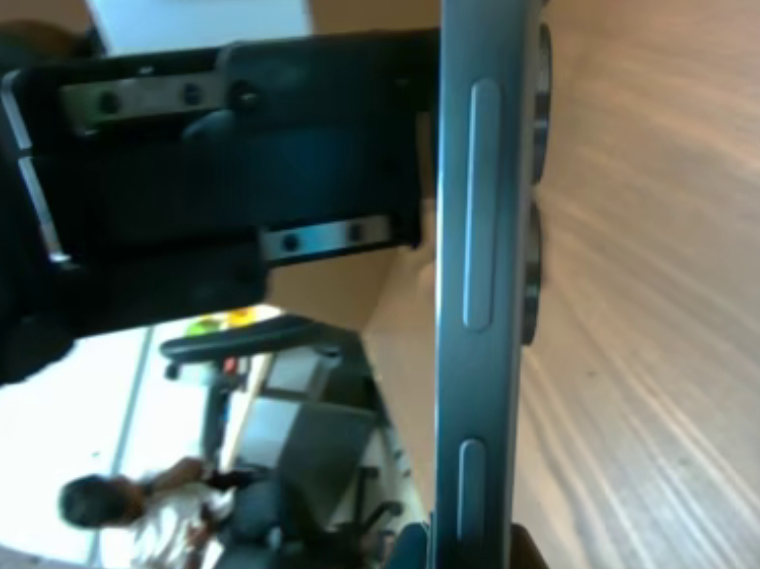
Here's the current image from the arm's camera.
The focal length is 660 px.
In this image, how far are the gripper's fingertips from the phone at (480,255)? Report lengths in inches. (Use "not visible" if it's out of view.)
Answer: 2.1 inches.
